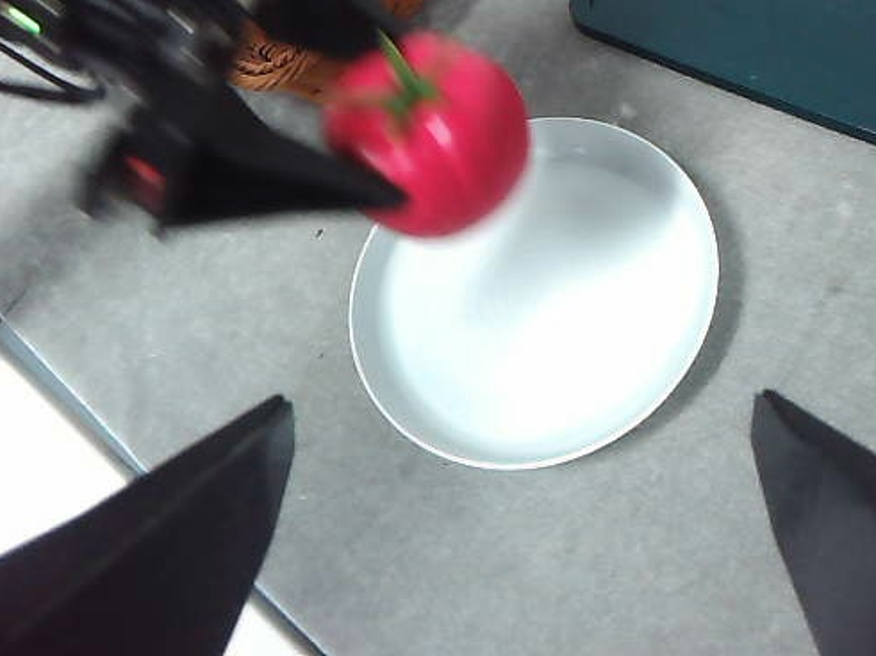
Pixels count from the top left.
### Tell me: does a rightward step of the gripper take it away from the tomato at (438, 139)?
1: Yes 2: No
1

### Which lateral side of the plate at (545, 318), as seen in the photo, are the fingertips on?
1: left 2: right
1

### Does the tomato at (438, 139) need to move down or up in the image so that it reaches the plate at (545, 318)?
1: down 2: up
1

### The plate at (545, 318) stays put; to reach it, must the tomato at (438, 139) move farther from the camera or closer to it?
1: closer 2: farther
2

